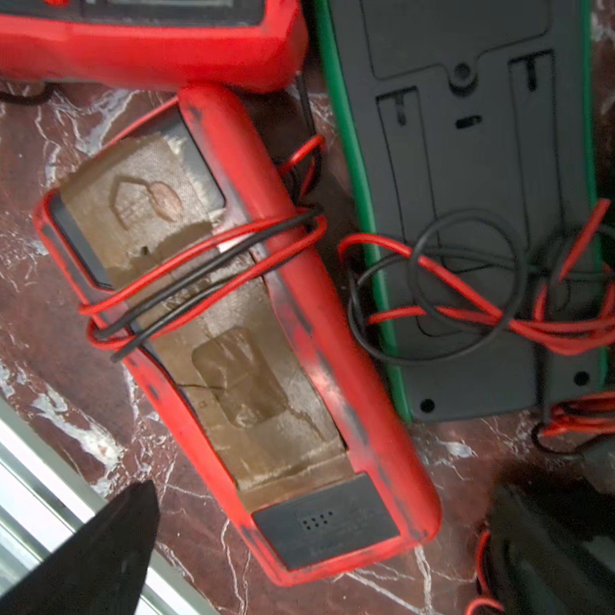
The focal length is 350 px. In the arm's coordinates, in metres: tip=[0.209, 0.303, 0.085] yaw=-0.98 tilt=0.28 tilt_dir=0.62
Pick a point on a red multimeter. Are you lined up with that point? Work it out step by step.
Red multimeter: pixel (262, 387)
Going straight down, the gripper lands at: (320, 428)
Gap right in the image ≈ -0.022 m
Gap up in the image ≈ 0.014 m
Image right, in the arm's axes = (cos(yaw), sin(yaw)) = (cos(-0.98), sin(-0.98)) = (0.557, -0.830)
Image up, in the arm's axes = (-sin(yaw), cos(yaw)) = (0.830, 0.557)
Move = gap right × image right + gap up × image up = -0.022 × (0.557, -0.830) + 0.014 × (0.830, 0.557) = (-0.001, 0.026) m
New position = tip + move = (0.209, 0.303) + (-0.001, 0.026) = (0.208, 0.329) m
Distance to move = √((-0.001)² + 0.026²) = 0.026 m
Lined up (within 0.02 m)? 0.026 ≥ 0.02, so no
